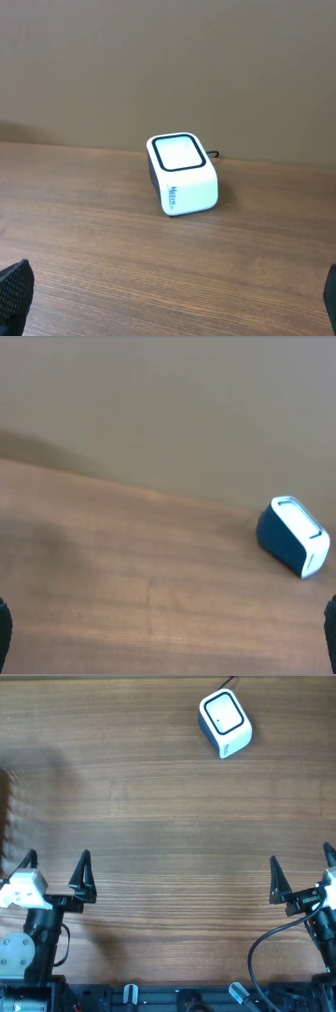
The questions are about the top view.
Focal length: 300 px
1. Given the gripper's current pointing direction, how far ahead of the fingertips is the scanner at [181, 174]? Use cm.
33.0
